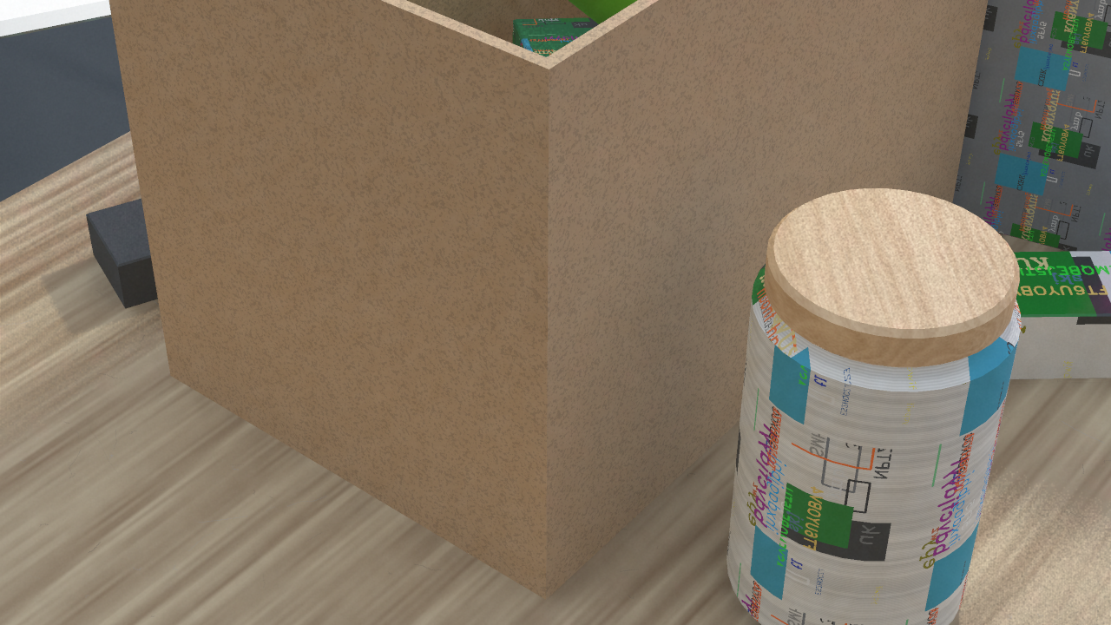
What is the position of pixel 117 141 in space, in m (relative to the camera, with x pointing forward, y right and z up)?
(0.882, -0.217, 0.085)

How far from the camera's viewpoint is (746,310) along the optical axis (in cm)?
68.4

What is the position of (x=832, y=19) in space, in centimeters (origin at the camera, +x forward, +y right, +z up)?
(64.3, 10.0, 10.6)

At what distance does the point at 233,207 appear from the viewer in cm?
64.7

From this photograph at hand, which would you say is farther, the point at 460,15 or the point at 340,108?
the point at 460,15

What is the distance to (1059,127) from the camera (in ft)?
2.561

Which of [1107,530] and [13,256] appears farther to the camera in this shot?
[13,256]

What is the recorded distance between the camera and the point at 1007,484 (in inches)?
27.27

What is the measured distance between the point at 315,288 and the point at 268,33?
100 mm

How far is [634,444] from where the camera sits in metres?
0.651

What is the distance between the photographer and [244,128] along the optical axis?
0.619 m

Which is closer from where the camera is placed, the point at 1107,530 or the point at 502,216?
the point at 502,216

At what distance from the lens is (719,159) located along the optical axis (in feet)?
2.020

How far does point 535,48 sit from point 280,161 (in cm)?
16.9

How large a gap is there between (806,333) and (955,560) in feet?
0.363

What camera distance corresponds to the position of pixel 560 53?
0.515 meters

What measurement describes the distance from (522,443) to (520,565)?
60mm
